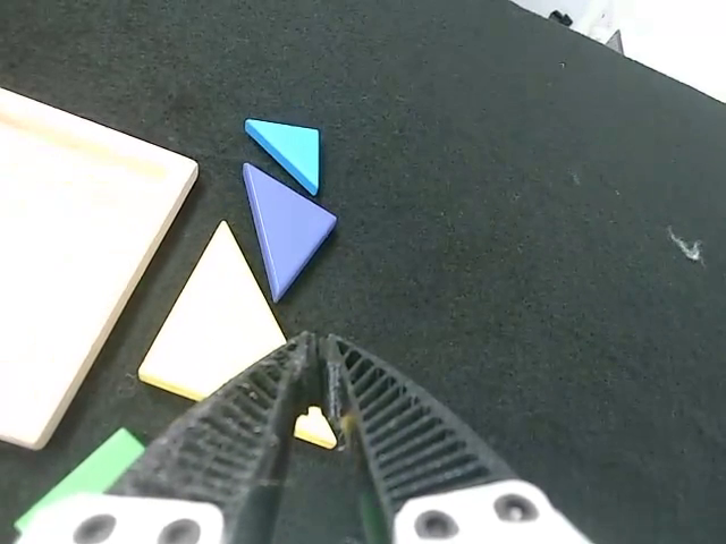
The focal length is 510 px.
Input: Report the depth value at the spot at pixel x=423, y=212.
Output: 240 millimeters.
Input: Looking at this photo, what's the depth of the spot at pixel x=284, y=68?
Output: 263 millimeters.
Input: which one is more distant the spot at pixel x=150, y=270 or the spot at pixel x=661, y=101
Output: The spot at pixel x=661, y=101.
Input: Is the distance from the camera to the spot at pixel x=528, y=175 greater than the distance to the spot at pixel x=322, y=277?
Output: Yes.
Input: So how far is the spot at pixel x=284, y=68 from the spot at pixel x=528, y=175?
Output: 138 millimeters.
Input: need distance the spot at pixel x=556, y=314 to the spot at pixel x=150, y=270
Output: 171 millimeters.
